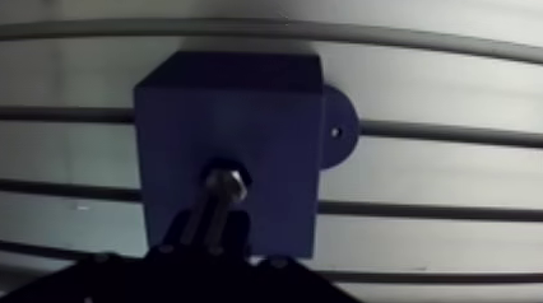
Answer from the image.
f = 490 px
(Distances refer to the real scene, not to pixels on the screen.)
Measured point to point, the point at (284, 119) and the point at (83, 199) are 17 centimeters apart.
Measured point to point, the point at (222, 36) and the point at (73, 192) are 14 centimeters apart.
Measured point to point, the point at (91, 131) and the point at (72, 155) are 2 centimeters apart.
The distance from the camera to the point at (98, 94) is 26 centimeters.
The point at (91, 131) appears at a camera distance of 27 centimeters.
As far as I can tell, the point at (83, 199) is 29 centimeters from the camera.
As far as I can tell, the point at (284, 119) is 19 centimeters from the camera.
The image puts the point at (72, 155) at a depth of 28 centimeters.
